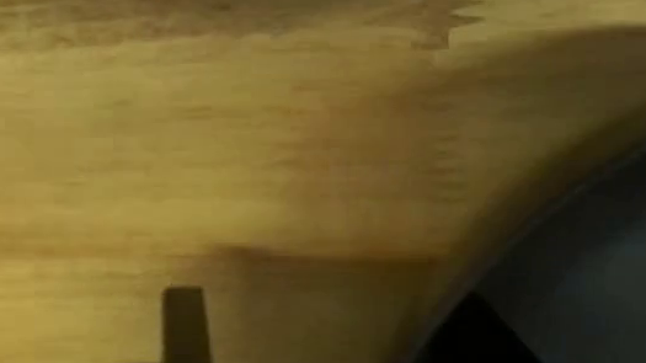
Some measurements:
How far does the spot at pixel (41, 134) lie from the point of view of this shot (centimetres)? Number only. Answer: 19.0
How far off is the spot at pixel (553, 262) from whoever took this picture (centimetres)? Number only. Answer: 18.5
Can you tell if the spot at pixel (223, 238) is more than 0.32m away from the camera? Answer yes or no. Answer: no
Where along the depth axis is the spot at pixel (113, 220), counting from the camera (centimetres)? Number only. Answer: 19.6
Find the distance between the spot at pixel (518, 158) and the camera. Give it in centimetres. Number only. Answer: 19.5
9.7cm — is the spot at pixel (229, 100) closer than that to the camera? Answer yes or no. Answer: no
